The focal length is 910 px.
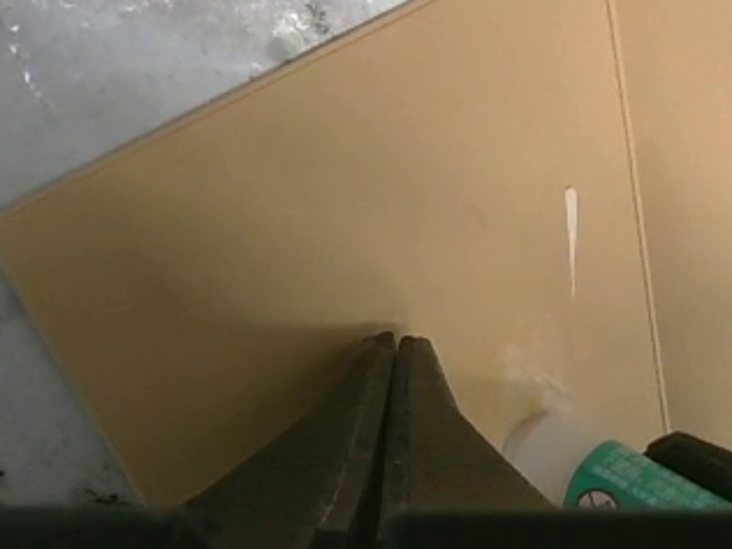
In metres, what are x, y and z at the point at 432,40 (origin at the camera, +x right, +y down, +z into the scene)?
(0.010, -0.036, 0.139)

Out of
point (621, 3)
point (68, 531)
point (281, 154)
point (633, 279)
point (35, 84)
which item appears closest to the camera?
point (68, 531)

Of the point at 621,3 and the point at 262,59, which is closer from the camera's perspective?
the point at 262,59

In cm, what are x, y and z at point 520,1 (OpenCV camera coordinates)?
(2.5, -4.5, 14.7)

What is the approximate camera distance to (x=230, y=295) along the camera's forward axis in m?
0.132

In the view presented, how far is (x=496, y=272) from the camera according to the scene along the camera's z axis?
0.163 meters

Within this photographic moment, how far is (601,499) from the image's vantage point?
0.165 meters

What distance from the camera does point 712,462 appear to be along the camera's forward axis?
6.49 inches

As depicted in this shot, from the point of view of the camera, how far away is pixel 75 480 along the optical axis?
13.0cm

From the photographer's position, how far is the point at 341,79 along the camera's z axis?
132mm

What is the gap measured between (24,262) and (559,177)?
0.094 meters

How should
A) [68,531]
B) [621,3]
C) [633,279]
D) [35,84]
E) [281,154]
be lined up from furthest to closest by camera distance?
[633,279] → [621,3] → [281,154] → [35,84] → [68,531]

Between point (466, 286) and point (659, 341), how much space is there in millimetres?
63

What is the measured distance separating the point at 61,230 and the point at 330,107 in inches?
1.61

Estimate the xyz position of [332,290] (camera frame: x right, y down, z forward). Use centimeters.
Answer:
(-0.5, 0.2, 14.2)

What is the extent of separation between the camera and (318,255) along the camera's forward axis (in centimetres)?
13.9

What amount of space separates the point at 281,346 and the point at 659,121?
0.090 meters

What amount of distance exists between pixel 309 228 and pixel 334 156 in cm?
1.1

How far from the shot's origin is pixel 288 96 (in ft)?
0.419

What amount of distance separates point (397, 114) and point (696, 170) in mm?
82

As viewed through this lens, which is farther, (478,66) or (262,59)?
(478,66)

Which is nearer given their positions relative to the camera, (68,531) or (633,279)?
(68,531)

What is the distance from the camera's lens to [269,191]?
5.14 inches
